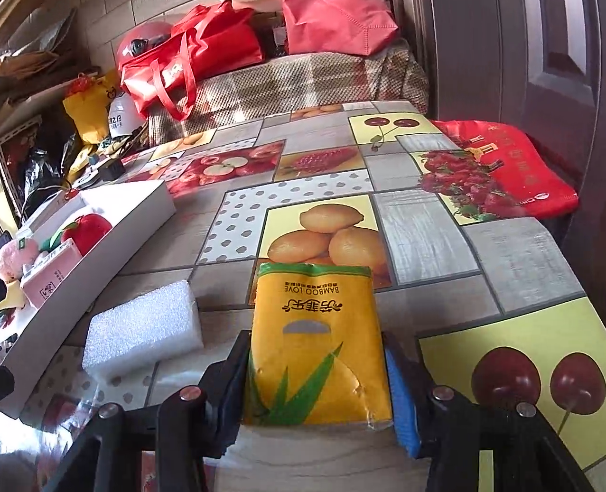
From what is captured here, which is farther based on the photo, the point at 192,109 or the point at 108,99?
the point at 108,99

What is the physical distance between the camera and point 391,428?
0.358 ft

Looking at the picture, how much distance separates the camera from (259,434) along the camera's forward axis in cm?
11.9

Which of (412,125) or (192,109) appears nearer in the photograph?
(412,125)

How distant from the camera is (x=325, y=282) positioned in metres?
0.122

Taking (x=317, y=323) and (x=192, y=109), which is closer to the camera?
(x=317, y=323)

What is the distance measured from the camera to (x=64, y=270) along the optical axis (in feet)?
0.677

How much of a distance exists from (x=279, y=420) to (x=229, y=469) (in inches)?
2.34

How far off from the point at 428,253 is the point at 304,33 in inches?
24.13

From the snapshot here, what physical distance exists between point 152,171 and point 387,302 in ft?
1.593

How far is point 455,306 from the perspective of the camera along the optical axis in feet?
0.498

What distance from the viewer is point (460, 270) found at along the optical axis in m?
0.170

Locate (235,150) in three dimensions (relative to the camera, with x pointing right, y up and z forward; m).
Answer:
(-0.110, 0.156, 0.450)

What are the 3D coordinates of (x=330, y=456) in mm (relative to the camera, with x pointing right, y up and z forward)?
(11, -93, 105)

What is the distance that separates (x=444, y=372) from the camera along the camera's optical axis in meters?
0.124

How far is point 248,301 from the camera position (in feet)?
0.638

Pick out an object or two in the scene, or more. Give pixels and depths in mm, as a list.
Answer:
- red bag [505, 172]: 442 mm
- yellow tissue pack [315, 343]: 100 mm

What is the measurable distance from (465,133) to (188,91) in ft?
2.110
